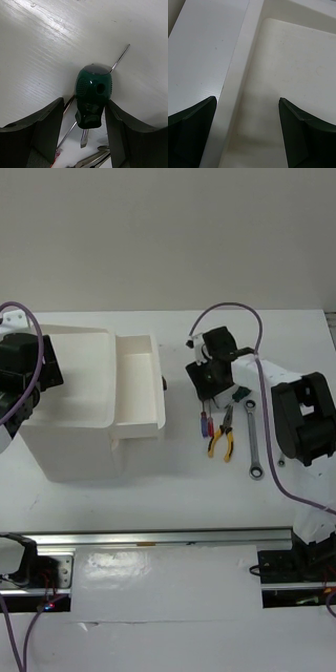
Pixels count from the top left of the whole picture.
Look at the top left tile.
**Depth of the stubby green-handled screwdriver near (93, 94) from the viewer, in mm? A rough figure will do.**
Roughly 122 mm

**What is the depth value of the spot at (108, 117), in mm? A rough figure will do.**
Roughly 114 mm

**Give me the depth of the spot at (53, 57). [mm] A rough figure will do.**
Roughly 137 mm

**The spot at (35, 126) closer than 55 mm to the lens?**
No

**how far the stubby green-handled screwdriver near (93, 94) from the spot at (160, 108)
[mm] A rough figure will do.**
Roughly 86 mm

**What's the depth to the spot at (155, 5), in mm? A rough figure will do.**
Roughly 118 mm

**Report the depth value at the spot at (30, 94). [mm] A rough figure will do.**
Roughly 152 mm

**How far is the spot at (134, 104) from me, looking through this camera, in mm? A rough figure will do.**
Roughly 151 mm

